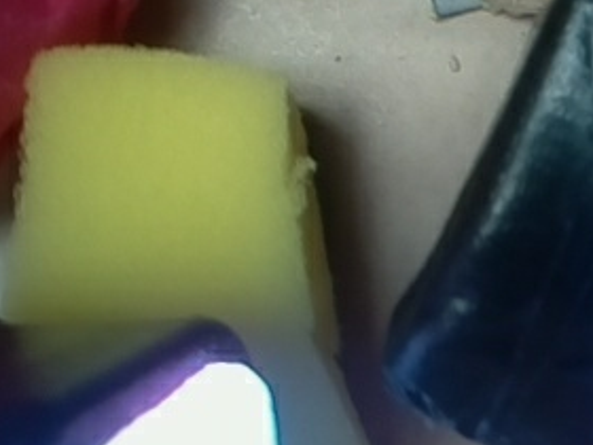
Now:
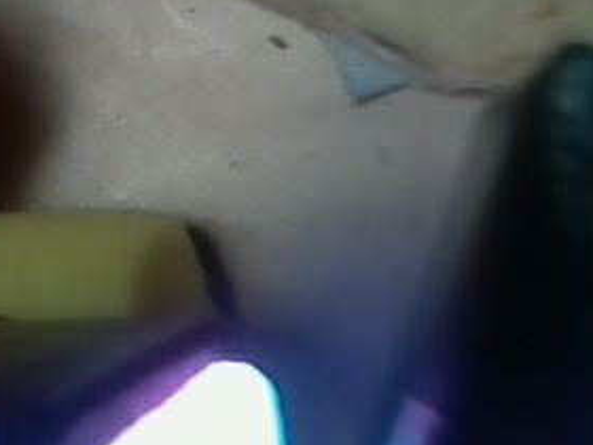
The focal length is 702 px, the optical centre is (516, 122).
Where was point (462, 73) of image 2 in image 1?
[528, 2]
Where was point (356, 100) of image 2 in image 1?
[439, 16]
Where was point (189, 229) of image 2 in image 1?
[299, 106]
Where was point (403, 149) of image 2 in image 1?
[474, 60]
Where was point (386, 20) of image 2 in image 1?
out of view
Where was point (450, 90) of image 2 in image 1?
[516, 15]
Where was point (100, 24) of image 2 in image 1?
out of view
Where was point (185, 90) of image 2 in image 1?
out of view
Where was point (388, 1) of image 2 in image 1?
out of view
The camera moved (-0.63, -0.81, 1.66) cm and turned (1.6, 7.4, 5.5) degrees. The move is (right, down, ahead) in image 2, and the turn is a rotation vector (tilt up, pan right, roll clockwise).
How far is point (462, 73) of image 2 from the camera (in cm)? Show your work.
Match in image 1: (528, 2)
Lens distortion: small
With the camera's turn undone = (528, 2) rotated by (-1.6, -7.4, -5.5) degrees = (427, 25)
Shift in y = 25 - 73 = -48 px
Pixels from centre = 25 - 122 = -97 px
Depth = (focal length * move down - pixels from centre * move ahead) / shift = (702 * (-0.81) - (-97) * 1.66) / (-48) = (-568.62 - (-161.02)) / (-48) = -407.6 / (-48) = 8.5 cm
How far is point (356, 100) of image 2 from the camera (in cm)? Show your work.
Match in image 1: (439, 16)
Lens distortion: small
With the camera's turn undone = (439, 16) rotated by (-1.6, -7.4, -5.5) degrees = (337, 46)
Shift in y = 46 - 100 = -54 px
Pixels from centre = 46 - 122 = -76 px
Depth = (focal length * move down - pixels from centre * move ahead) / shift = (702 * (-0.81) - (-76) * 1.66) / (-54) = (-568.62 - (-126.16)) / (-54) = -442.46 / (-54) = 8.2 cm
